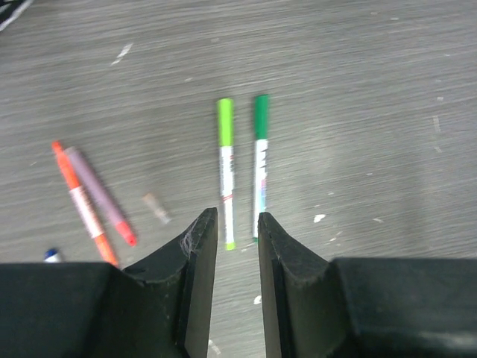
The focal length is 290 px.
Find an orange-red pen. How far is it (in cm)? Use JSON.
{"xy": [80, 199], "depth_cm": 26.3}
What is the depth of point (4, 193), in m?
0.26
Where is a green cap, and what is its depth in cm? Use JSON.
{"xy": [226, 104], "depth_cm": 25.8}
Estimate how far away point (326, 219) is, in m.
0.30
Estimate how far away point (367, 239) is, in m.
0.30
